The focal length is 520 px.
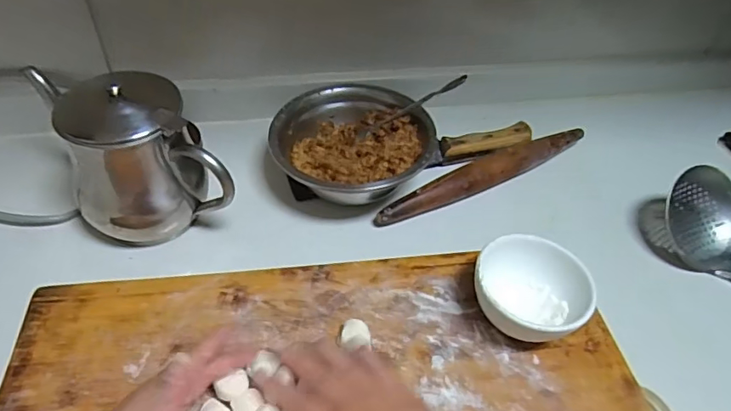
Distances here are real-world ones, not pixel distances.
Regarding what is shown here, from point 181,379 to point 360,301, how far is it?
0.616 feet

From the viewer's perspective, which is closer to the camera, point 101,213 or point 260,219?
point 101,213

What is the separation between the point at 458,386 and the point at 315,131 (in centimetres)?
33.0

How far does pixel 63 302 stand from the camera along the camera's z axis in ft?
1.443

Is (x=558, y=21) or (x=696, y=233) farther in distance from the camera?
(x=558, y=21)

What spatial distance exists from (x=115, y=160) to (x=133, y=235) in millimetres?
87

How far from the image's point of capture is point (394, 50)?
103.6 centimetres

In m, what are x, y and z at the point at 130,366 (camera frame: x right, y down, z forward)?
(-0.184, 0.126, 0.405)

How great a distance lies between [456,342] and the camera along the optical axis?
1.457ft

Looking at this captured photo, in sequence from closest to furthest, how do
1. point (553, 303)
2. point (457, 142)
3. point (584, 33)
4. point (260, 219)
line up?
1. point (553, 303)
2. point (260, 219)
3. point (457, 142)
4. point (584, 33)

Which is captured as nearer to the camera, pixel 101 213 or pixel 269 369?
pixel 269 369

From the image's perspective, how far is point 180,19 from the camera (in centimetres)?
64.7

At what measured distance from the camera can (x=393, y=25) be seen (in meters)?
1.014

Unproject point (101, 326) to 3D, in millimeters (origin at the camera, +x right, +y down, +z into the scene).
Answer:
(-218, 100, 427)

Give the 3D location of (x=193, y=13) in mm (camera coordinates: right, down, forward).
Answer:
(-217, -243, 654)

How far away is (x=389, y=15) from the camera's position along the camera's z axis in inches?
39.58

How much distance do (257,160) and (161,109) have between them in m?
0.171

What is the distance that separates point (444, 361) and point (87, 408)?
27.8cm

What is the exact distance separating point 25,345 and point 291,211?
265mm

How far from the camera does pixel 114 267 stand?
1.634 ft

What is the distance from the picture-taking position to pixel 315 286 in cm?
47.2

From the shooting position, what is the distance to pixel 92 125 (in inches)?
17.94

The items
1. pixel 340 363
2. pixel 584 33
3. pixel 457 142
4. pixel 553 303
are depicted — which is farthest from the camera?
pixel 584 33
